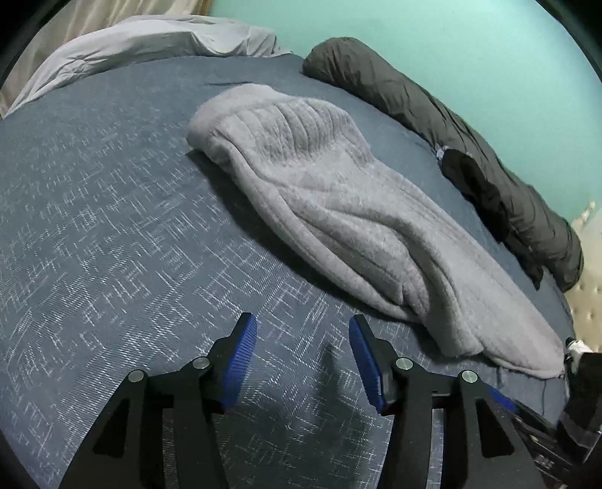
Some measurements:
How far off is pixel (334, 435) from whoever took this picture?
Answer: 4.3 in
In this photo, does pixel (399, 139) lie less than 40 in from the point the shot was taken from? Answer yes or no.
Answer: Yes
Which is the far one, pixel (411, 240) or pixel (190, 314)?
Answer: Pixel (411, 240)
